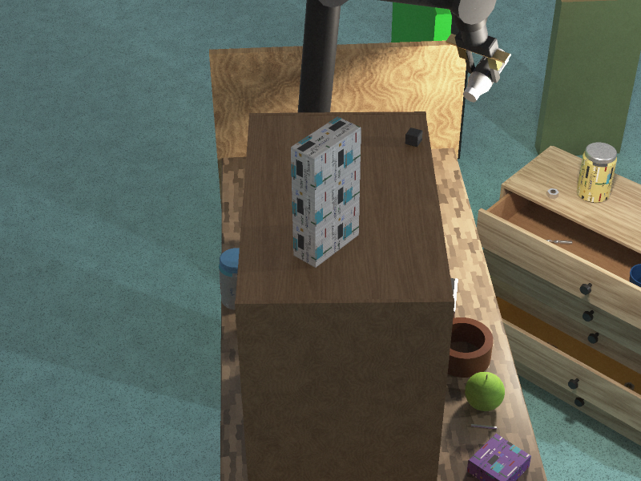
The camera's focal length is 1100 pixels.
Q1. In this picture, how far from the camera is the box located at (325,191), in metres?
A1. 1.31

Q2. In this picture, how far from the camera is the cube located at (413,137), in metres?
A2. 1.56

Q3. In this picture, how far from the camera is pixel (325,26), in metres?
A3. 1.90

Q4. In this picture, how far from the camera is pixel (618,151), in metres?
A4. 3.99

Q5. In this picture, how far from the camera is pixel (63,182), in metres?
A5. 3.88

